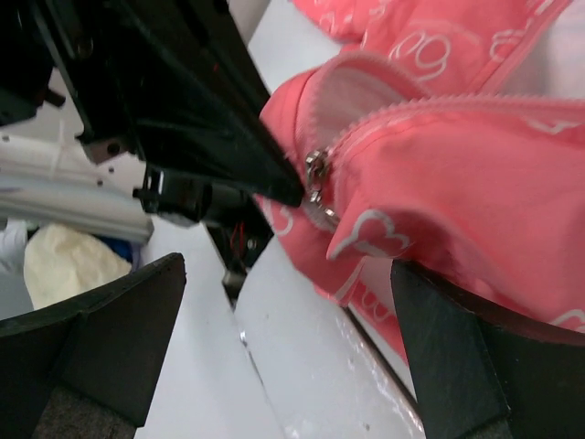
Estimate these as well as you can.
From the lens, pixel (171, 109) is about 155 millimeters away.
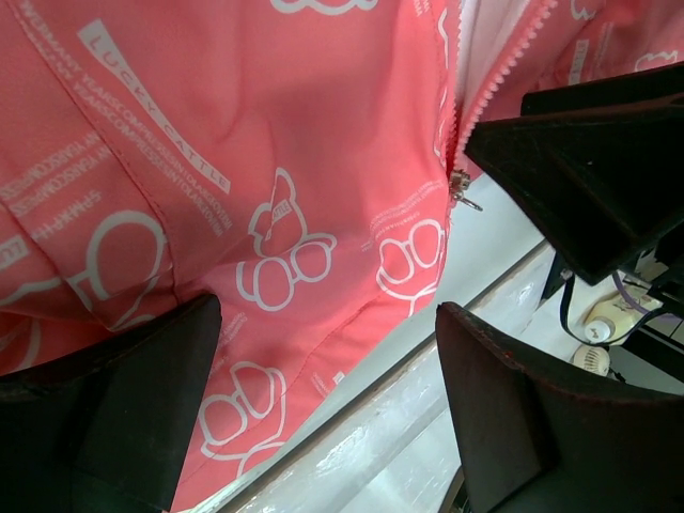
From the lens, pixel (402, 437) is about 361 millimeters away.
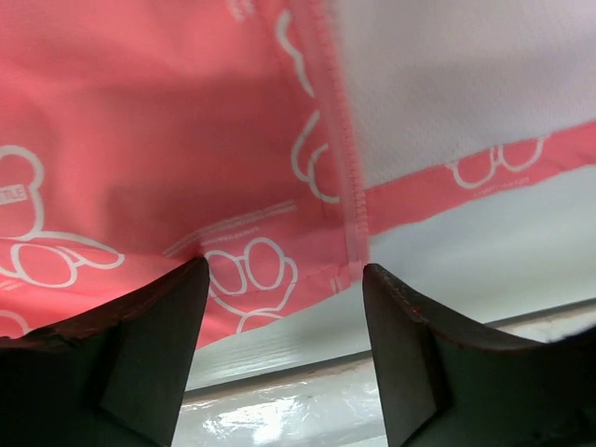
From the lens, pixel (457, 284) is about 185 millimeters away.
